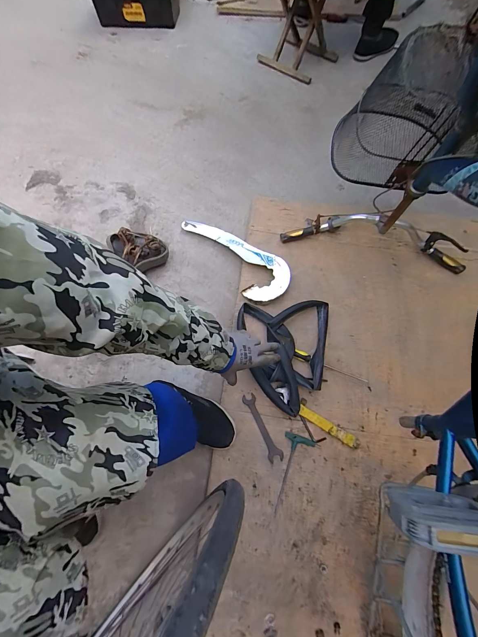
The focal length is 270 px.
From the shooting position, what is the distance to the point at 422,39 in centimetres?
57.5

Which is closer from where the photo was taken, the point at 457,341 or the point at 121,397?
the point at 121,397

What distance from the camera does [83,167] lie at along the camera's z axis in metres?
1.046

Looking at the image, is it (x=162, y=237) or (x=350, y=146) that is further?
(x=162, y=237)

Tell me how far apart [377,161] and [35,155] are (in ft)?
4.060

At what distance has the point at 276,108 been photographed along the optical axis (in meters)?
1.193

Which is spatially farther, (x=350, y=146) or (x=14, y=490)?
(x=350, y=146)

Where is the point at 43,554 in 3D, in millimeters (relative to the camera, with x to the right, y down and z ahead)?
(-213, 258, 296)

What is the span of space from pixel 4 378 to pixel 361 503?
2.459ft

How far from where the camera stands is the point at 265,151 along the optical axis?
3.681 feet

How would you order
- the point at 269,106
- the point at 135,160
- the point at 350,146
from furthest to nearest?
the point at 269,106, the point at 135,160, the point at 350,146

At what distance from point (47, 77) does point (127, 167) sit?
0.794 metres

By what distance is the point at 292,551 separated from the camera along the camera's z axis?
61.0 cm

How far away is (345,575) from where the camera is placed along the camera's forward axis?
23.34 inches

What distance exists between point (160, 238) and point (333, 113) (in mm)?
964

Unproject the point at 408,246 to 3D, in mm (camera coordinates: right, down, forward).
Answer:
(560, -237, 896)

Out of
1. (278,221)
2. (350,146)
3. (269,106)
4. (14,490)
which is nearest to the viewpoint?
(14,490)

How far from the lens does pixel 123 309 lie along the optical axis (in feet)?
0.991

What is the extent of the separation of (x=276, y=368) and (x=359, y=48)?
1.705 metres

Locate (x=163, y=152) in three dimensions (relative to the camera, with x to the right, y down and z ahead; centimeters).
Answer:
(-31.0, -68.6, 111.4)

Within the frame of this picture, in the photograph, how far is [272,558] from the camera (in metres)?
0.608

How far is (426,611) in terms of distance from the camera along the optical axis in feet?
1.707

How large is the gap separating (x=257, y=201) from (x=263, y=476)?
0.884 meters
